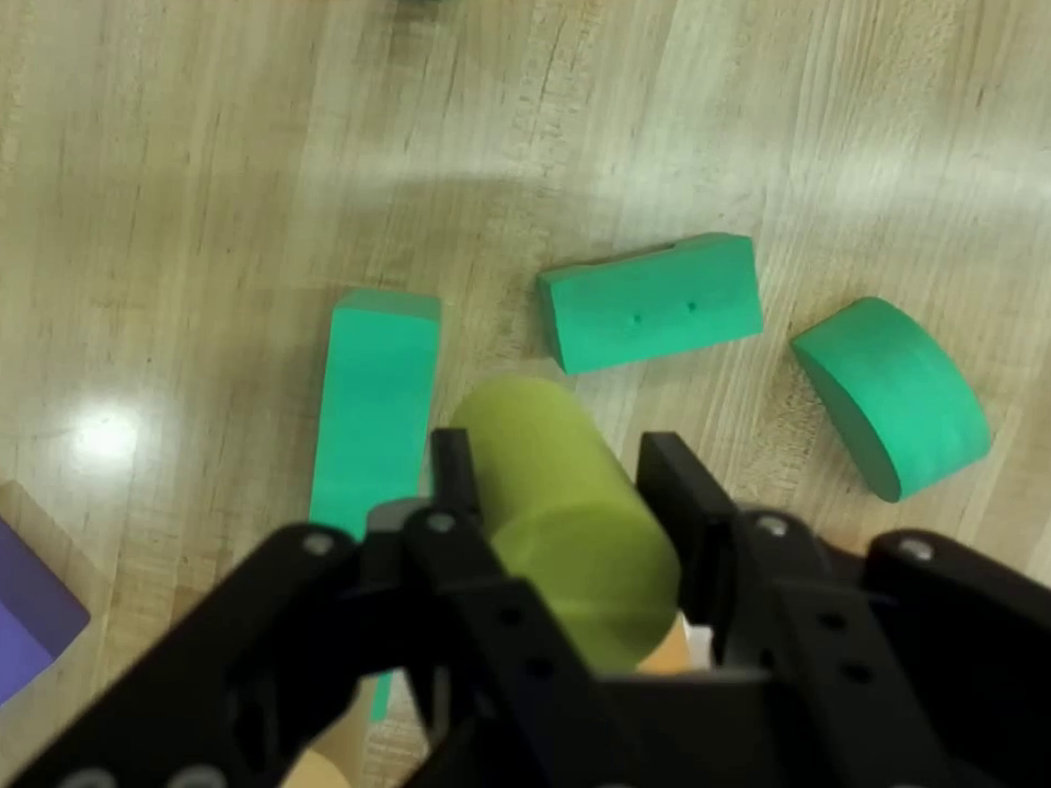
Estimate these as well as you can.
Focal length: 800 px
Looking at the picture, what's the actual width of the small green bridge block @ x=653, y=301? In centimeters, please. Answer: Around 4 centimeters.
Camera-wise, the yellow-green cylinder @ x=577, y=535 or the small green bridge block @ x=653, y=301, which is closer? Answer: The yellow-green cylinder.
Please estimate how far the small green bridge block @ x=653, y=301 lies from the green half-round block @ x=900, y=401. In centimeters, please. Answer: Around 10 centimeters.
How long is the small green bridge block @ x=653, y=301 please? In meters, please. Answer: Around 0.08 meters.
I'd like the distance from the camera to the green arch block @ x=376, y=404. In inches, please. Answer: Around 11 inches.
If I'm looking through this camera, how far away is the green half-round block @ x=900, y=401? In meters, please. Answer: Around 0.30 meters.
